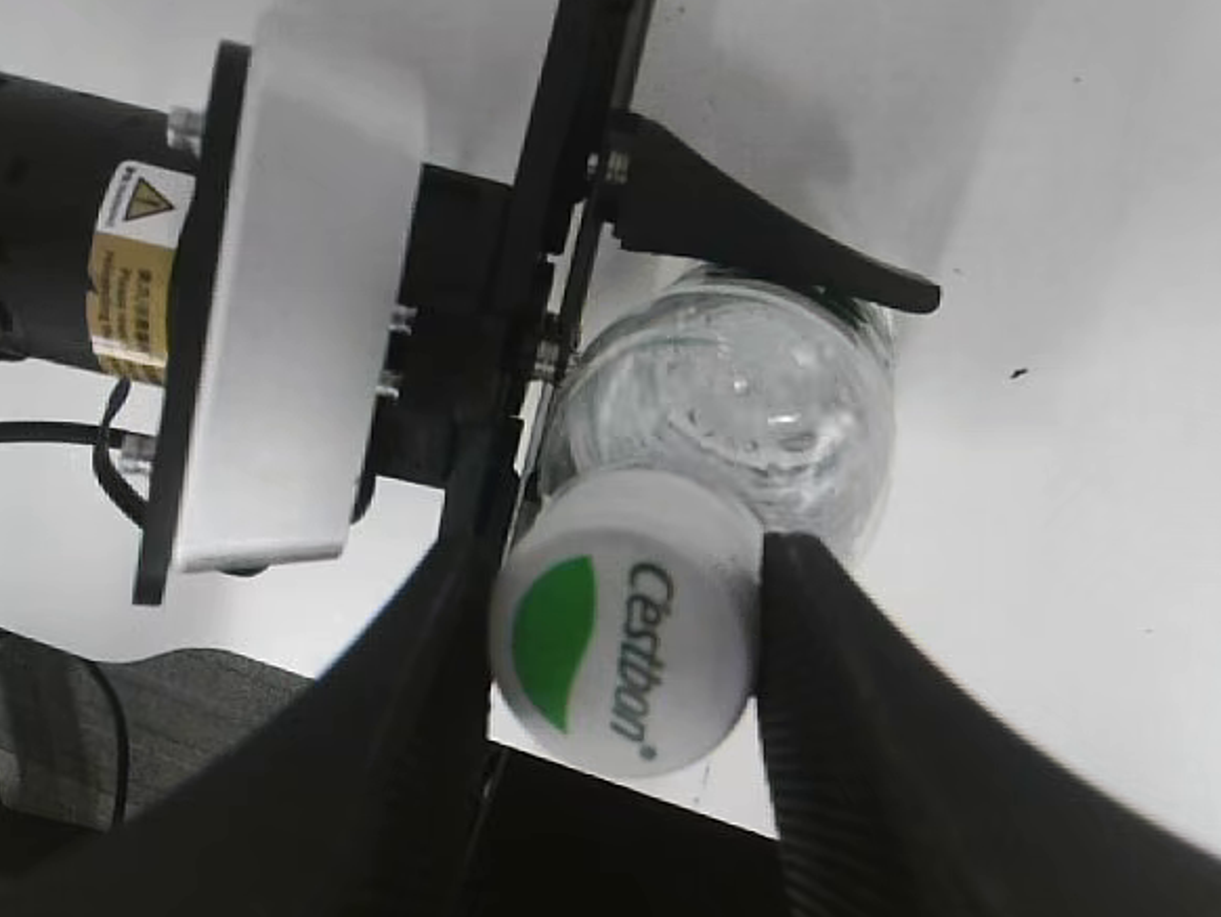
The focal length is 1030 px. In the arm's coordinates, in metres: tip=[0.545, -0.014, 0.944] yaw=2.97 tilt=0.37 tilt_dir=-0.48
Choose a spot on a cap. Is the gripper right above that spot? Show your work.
Cap: pixel (628, 617)
Going straight down, the gripper lands at: (629, 614)
Error right in the image ~ 0.005 m
Error up in the image ~ 0.007 m
Image right, in the arm's axes = (cos(yaw), sin(yaw)) = (cos(2.97), sin(2.97)) = (-0.985, 0.171)
Image up, in the arm's axes = (-sin(yaw), cos(yaw)) = (-0.171, -0.985)
Move = error right * image right + error up * image up = 0.005 * (-0.985, 0.171) + 0.007 * (-0.171, -0.985) = (-0.006, -0.006) m
New position = tip + move = (0.545, -0.014) + (-0.006, -0.006) = (0.539, -0.020) m
Distance to move = sqrt((-0.006)**2 + (-0.006)**2) = 0.008 m
Lined up (within 0.02 m)? 0.008 < 0.02, so yes
